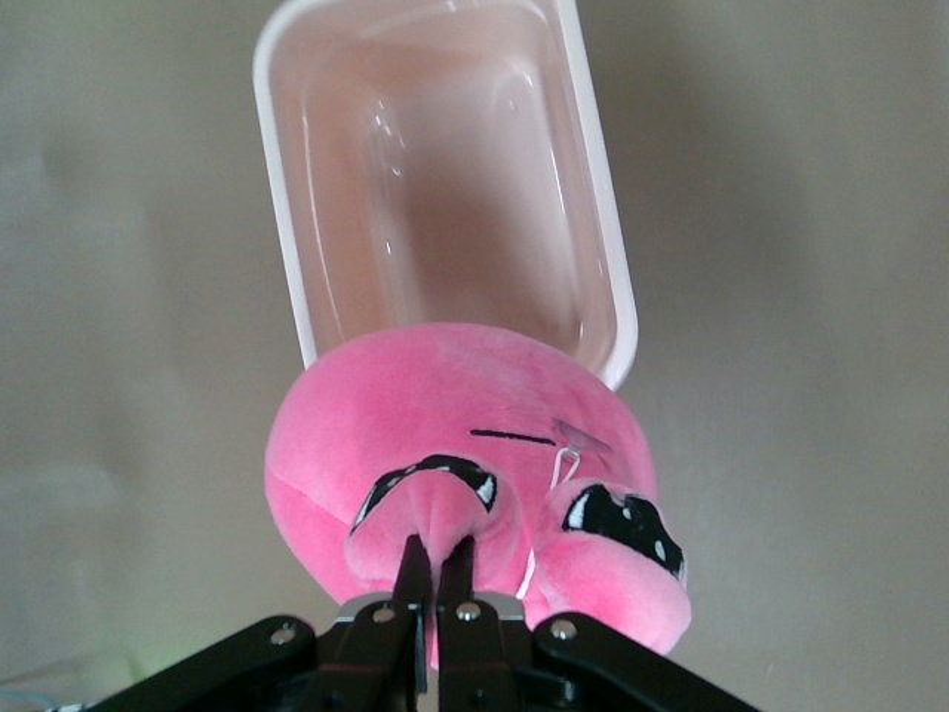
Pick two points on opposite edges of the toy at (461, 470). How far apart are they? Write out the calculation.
Physical size ≈ 15.3 cm
Opposite edges: (270, 440), (655, 502)
Size in pixels = √((655 - 270)² + (502 - 440)²) = 390 px
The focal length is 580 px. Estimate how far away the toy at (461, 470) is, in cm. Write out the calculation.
Distance from the camera = focal length × physical size / size in pixels = 580 × 15.3 / 390 = 22.8 cm
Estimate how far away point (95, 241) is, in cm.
61.3
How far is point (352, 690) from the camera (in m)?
0.087
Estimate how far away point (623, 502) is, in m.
0.194
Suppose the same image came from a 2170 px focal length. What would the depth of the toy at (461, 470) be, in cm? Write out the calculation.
Distance from the camera = focal length × physical size / size in pixels = 2170 × 15.3 / 390 = 85.1 cm
